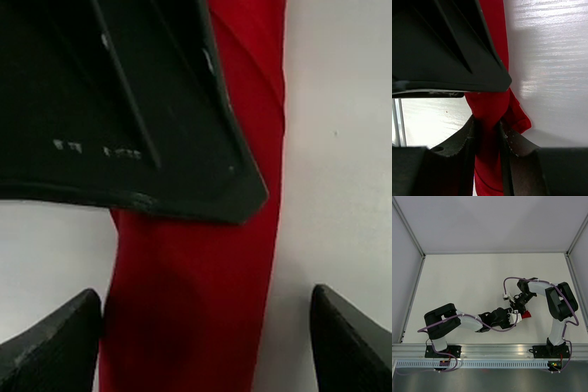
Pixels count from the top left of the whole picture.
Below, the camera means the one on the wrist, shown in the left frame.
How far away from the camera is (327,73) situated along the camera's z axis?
160mm

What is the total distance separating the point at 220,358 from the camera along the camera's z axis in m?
0.137

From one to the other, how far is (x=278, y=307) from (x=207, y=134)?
0.193 feet

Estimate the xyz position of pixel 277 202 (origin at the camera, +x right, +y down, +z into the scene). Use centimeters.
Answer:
(2.2, 0.2, 15.0)

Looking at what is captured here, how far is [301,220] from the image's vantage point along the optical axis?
15.7cm

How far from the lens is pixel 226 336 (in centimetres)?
13.8

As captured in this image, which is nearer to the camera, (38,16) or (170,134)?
(38,16)

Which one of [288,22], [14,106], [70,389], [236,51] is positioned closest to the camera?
[14,106]

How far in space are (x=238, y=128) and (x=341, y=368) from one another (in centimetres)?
5.9

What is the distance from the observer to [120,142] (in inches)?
4.34

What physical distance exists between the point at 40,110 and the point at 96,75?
14mm

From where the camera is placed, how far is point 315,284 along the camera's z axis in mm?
153

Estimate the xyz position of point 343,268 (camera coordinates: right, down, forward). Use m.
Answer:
(0.041, 0.020, 0.151)

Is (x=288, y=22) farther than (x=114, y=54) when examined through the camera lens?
Yes

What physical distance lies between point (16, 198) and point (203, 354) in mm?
66

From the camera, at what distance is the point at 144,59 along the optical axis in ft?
0.367

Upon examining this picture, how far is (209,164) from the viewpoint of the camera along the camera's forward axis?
0.126m
